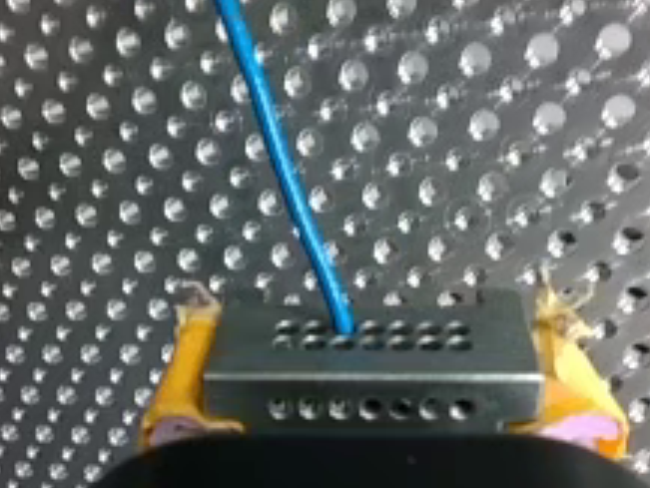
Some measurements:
Camera-to-point (x=250, y=270) range (centimetres)?
~33.1 centimeters

How far apart are point (x=250, y=270) and point (x=190, y=121) in real space, point to point (centimetres)?
~5.7 centimeters

hey which is further back, point (x=226, y=244) or point (x=402, y=106)
point (x=226, y=244)

Based on this photo, what's the distance between point (x=325, y=151) and point (x=354, y=106) (centimetres)?
~1.9 centimeters

